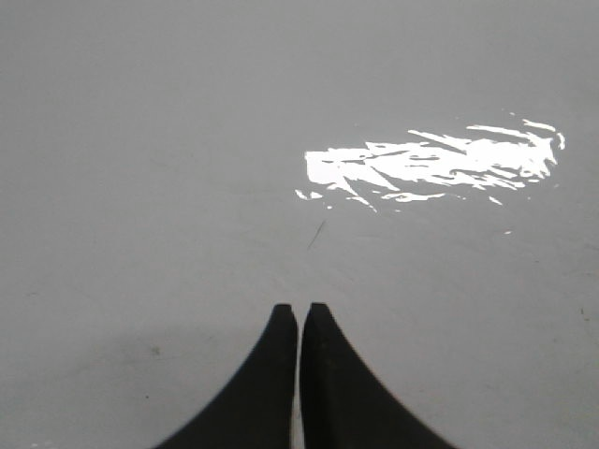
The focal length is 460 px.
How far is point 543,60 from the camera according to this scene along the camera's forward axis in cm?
26.3

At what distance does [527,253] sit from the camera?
8.58 inches

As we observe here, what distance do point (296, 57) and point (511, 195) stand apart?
0.136 meters

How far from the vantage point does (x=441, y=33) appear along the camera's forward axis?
0.270 metres

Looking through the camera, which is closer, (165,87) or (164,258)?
(164,258)

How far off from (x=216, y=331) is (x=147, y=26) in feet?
0.582

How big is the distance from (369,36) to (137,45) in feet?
0.432

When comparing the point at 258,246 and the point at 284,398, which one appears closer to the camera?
the point at 284,398

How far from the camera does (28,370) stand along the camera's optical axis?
0.623ft

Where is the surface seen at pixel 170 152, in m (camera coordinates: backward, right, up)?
(-0.234, -0.065, 0.027)

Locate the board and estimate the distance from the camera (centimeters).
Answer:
(141, 187), 22.6 centimeters

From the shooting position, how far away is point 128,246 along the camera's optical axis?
0.700 feet

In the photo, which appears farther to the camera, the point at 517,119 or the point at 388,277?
the point at 517,119

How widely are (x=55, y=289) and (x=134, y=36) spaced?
0.146 metres

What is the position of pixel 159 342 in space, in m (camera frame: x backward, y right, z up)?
(-0.196, -0.059, -0.058)

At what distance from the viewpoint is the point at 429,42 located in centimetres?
26.7

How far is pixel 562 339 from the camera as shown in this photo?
20.2cm

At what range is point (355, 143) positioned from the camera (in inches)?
9.45
